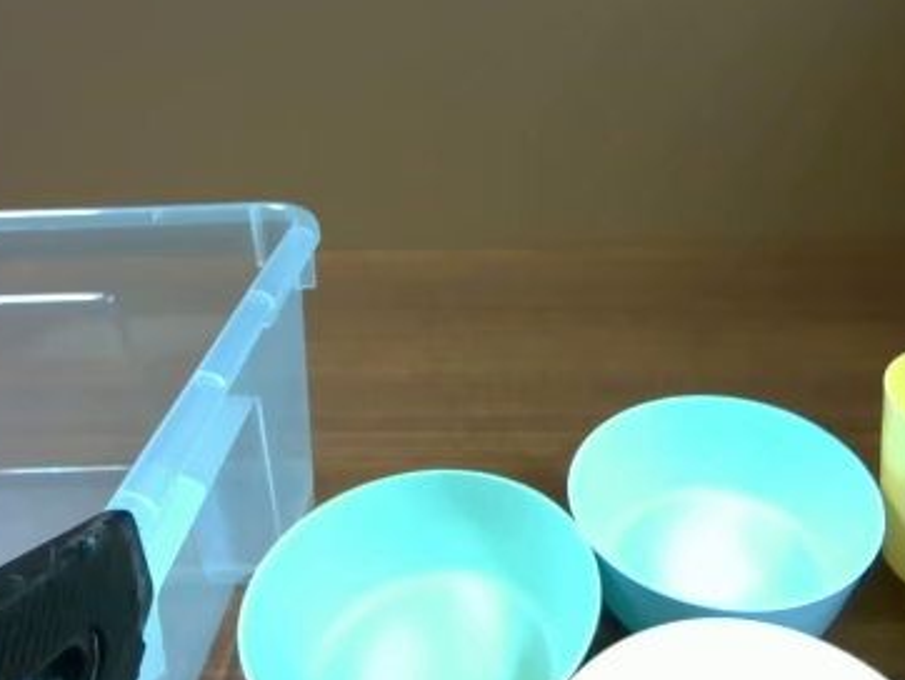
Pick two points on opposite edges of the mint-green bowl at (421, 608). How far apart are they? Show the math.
Physical size ≈ 11.8 cm
Edges: (248, 590), (598, 590)
Size in pixels = 598 - 248 = 350 px
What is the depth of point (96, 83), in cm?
57.1
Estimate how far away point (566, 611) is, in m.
0.293
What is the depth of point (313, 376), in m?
0.472
